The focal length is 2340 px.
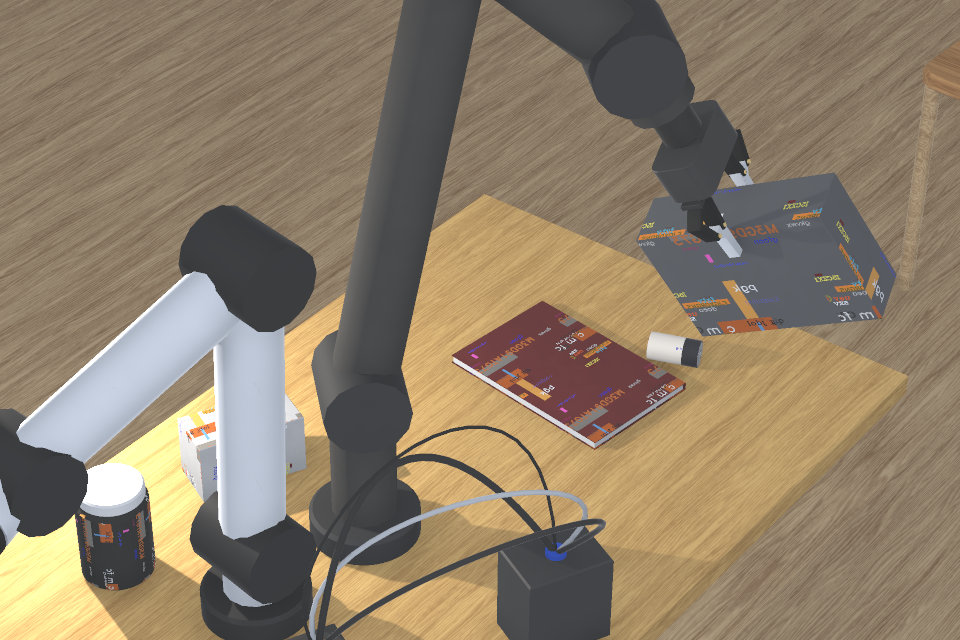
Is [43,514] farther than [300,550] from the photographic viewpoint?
No

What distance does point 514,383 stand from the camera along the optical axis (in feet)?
8.904

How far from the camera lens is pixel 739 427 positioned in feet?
8.757

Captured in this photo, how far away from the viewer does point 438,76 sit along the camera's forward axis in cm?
216.4

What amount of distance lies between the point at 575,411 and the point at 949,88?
160.1cm

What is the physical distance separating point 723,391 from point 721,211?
40.8 centimetres

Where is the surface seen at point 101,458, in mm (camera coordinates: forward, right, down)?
(3909, -633, 232)

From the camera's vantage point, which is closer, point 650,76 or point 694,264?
point 650,76

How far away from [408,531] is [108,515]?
0.318 m

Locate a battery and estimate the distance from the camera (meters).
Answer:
[674,349], 2.743 meters

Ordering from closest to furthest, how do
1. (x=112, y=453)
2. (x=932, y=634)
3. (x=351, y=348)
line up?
(x=351, y=348) → (x=932, y=634) → (x=112, y=453)

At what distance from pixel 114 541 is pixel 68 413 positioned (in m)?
0.265

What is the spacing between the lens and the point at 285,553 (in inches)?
91.89

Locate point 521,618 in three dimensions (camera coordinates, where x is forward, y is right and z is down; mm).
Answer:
(2339, 42, 299)

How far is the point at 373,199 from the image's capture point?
2.254 metres

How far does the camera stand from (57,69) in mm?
4938

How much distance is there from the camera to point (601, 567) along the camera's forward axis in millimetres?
2329

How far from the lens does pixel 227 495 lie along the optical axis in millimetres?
2301

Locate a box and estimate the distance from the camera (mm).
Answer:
(778, 262), 2353 mm
